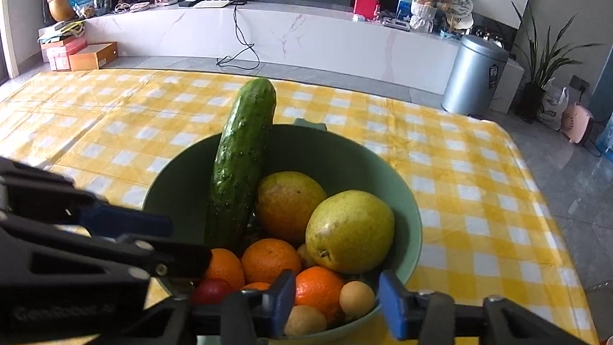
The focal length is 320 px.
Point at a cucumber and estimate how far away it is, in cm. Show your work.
Location: (239, 160)
Edge pixels: (215, 158), (261, 168)
Size in the image = √((261 − 215)² + (168 − 158)²) = 47 px
True size ≈ 3.7 cm
Depth = focal length × true size ÷ size in the image = 320 × 3.7 ÷ 47 = 25.2 cm
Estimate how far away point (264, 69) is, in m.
1.556
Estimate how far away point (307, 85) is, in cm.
53.3
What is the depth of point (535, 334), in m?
0.065
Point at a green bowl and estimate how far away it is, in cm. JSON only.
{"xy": [339, 164], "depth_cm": 28.5}
